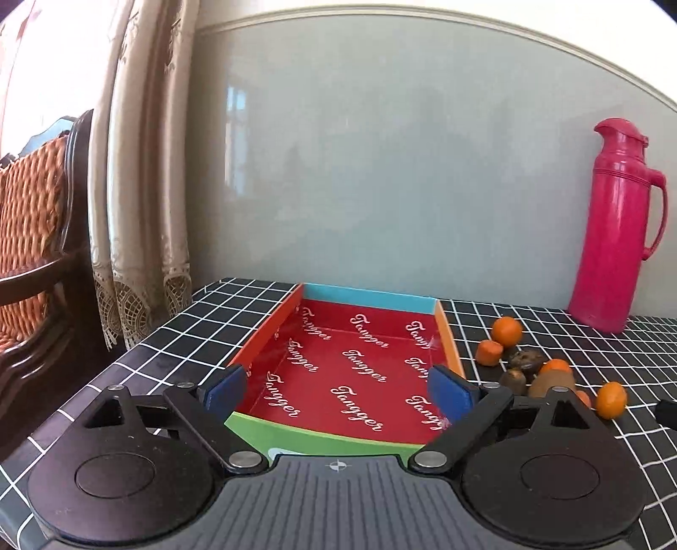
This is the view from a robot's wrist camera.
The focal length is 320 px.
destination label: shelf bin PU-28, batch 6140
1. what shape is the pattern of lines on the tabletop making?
squares, like a grid
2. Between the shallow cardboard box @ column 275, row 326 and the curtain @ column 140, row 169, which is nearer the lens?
the shallow cardboard box
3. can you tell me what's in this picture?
a black gripper is reaching over a dark table with white grid lines, where there's an open red-lined box, some fruit-like items and a tall pinkish-red jug, with a curtain and a chair off to the left.
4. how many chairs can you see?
there's one chair in view.
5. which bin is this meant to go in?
bin PU-28
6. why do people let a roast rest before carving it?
resting helps the meat hold on to its juices when you cut it.
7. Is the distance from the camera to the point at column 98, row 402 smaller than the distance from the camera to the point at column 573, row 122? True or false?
true
